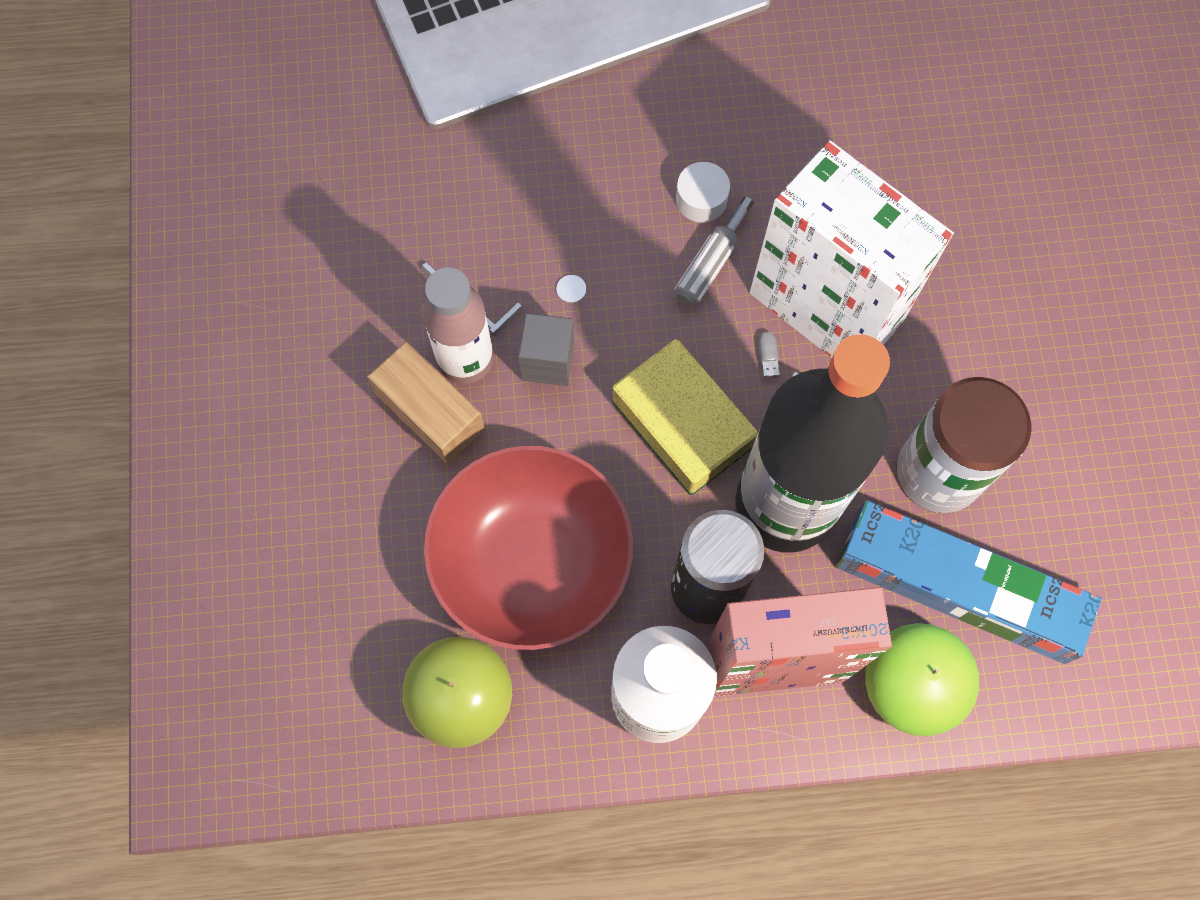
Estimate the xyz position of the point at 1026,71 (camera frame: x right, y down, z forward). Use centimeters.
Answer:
(35.1, -31.2, 112.8)

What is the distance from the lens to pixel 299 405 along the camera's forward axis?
41.00 inches

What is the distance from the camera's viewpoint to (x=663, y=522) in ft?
3.333

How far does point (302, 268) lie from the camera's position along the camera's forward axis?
1074mm

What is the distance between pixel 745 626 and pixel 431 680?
0.741ft

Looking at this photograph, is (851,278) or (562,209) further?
(562,209)

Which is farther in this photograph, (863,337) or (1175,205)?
(1175,205)

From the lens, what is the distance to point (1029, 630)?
3.129 feet

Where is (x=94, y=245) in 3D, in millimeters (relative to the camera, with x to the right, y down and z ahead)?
(-645, -261, 1747)

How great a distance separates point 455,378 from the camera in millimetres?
1037

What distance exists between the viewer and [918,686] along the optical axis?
913 millimetres

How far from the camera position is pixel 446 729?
0.913 metres

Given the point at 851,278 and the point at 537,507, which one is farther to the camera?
the point at 537,507

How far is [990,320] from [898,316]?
109 mm

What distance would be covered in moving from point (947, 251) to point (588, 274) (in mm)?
284

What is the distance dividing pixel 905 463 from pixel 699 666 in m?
0.238

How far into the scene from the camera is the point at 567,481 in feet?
3.282
